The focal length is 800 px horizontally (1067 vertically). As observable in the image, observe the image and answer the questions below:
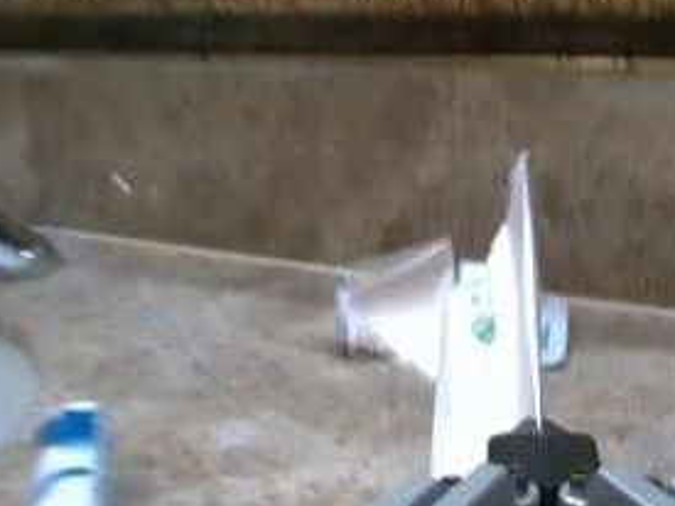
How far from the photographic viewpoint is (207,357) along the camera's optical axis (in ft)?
1.859

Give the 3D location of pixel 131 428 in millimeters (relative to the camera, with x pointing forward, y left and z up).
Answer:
(510, 118, -77)

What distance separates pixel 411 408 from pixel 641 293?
0.177 m

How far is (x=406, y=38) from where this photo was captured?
22.53 inches

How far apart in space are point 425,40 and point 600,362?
0.210m

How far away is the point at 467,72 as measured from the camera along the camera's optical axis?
1.829 ft

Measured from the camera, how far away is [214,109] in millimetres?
682

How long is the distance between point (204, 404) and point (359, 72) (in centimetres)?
21.2

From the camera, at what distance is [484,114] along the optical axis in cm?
55.8

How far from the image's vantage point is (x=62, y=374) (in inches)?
22.79

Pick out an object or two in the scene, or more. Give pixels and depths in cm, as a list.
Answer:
- back wall [406, 160]: 60.0 cm

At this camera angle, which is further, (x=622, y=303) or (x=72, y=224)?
(x=72, y=224)

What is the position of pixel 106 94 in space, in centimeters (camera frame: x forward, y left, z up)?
(73.9, 19.4, 10.4)

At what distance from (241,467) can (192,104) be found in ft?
0.992

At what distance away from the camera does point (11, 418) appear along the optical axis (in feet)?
1.769

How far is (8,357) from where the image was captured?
61.2cm
